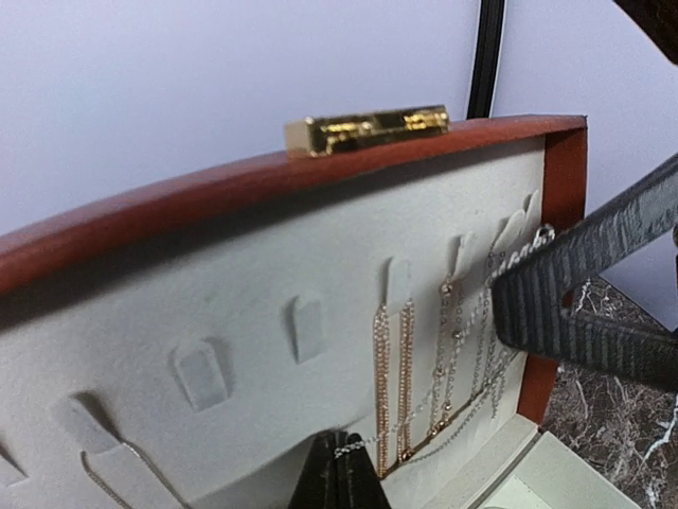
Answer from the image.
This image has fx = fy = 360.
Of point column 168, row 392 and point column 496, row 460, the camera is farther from point column 496, row 460.
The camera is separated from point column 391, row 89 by 49.8 centimeters.
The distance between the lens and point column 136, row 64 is 32.3 centimeters.
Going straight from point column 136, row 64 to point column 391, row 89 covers 35.3 centimeters.
